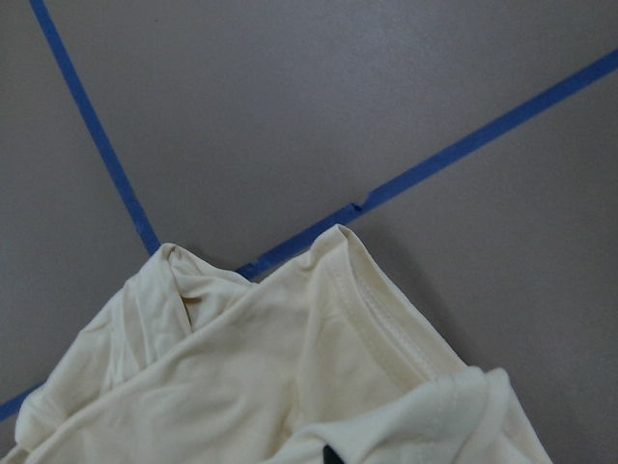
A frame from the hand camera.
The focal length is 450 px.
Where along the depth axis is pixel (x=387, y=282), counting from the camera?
0.259m
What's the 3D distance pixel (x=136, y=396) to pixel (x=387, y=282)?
0.166m
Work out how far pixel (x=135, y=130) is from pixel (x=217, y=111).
0.060m
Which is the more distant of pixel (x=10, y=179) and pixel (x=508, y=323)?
pixel (x=10, y=179)
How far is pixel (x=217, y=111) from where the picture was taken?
0.296m
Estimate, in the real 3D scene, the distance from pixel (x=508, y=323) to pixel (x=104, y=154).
0.279m
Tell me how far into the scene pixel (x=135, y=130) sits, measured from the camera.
0.306m
